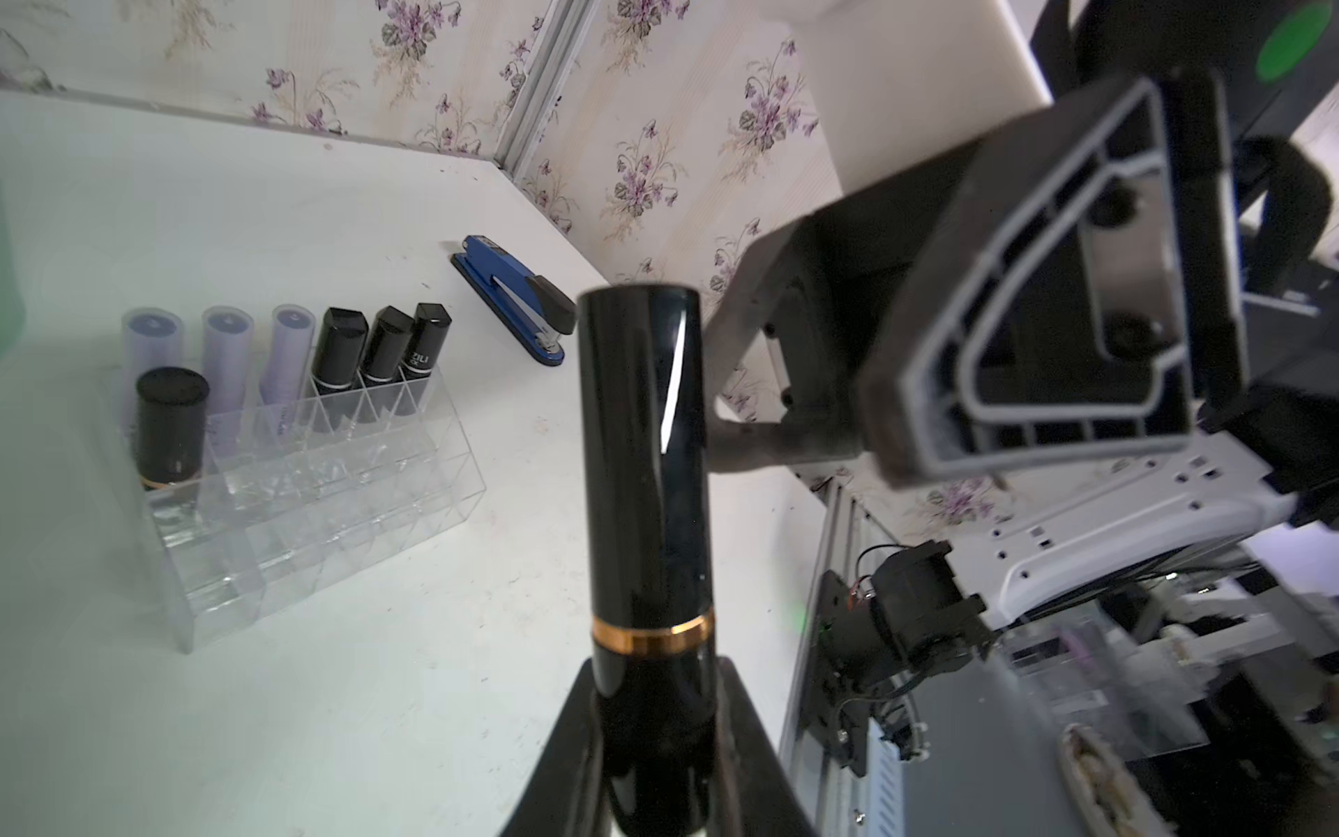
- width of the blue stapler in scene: 6.1 cm
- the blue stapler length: 13.7 cm
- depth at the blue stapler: 48.1 cm
